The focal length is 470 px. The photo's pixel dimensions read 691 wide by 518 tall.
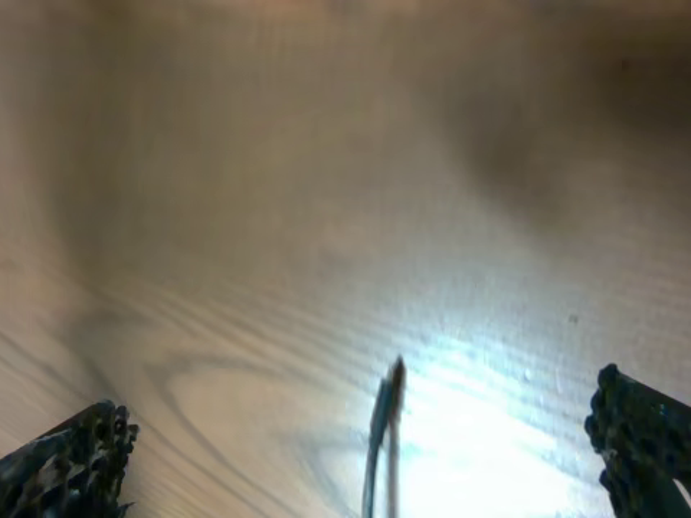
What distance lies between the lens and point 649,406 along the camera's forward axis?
7.9 centimetres

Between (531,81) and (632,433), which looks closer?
(632,433)

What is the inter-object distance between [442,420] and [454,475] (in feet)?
0.081

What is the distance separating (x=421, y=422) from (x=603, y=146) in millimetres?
137

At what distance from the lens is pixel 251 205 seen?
246 mm

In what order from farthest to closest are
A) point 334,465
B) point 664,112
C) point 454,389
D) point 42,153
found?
1. point 42,153
2. point 334,465
3. point 454,389
4. point 664,112

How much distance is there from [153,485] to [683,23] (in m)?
0.359

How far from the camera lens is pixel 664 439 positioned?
7.3 centimetres

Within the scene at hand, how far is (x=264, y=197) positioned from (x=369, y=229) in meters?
0.062

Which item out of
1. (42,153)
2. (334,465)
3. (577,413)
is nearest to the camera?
(577,413)

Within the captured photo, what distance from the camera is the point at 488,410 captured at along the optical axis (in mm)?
197

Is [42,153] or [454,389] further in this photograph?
[42,153]

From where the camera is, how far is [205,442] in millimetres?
276

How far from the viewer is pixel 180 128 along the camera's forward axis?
0.867ft

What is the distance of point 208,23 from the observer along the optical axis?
0.249 m

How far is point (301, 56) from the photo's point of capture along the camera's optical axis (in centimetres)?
22.4

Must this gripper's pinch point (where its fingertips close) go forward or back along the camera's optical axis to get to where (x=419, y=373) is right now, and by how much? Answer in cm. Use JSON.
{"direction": "forward", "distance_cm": 11.6}

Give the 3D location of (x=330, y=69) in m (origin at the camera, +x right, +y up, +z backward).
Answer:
(-0.007, 0.089, -0.218)

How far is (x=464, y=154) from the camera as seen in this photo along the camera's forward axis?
0.635ft

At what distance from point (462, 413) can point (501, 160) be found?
0.355 feet

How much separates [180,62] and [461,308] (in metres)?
0.203

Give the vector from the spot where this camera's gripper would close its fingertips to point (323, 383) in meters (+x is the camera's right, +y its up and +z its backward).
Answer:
(-0.010, -0.028, -0.140)

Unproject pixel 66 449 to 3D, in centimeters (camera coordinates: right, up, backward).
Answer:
(-4.7, -3.2, -7.7)

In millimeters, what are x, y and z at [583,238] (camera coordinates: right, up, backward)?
(90, 8, -176)

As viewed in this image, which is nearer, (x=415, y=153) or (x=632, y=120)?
(x=632, y=120)

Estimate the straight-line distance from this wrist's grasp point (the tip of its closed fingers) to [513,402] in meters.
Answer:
0.122

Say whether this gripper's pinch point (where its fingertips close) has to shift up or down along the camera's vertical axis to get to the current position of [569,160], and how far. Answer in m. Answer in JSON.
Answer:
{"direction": "up", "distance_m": 0.071}
